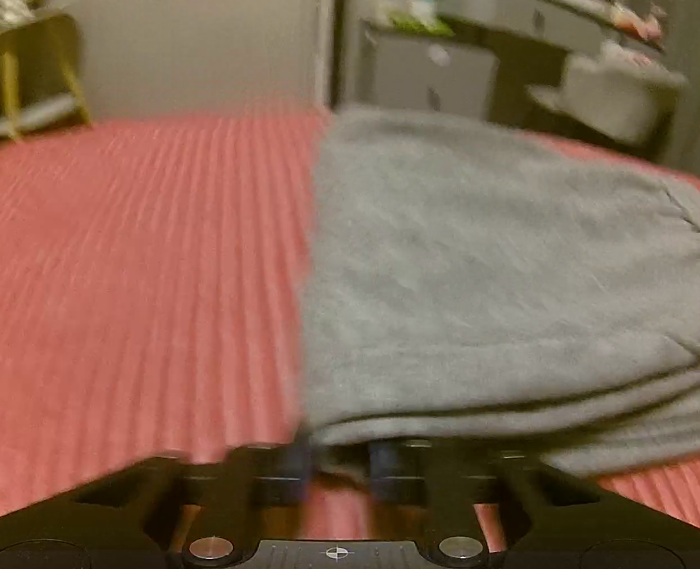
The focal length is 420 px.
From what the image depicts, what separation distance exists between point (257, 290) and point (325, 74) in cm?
139.7

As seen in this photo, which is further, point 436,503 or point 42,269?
point 42,269

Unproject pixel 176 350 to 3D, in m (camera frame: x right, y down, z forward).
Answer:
(-0.086, 0.031, 0.197)

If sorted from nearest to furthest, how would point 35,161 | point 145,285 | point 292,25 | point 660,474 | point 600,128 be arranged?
point 660,474, point 145,285, point 35,161, point 600,128, point 292,25

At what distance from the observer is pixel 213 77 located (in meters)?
1.580

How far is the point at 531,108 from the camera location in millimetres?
1437

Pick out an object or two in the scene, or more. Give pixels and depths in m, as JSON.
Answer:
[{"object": "ribbed pink-red bedspread", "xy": [106, 287], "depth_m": 0.226}]

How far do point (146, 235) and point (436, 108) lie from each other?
130.2 centimetres

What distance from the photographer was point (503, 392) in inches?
4.68

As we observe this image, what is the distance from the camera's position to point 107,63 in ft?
4.708

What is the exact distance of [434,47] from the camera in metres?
1.220

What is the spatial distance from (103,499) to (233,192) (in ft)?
0.906

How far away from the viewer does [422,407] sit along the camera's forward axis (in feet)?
0.385

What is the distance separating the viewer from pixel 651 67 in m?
0.988

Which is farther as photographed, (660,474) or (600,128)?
(600,128)

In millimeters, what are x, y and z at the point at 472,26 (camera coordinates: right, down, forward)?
(433, -912, 1258)

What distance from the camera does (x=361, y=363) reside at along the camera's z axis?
0.129 m

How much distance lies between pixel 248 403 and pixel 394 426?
0.286 feet
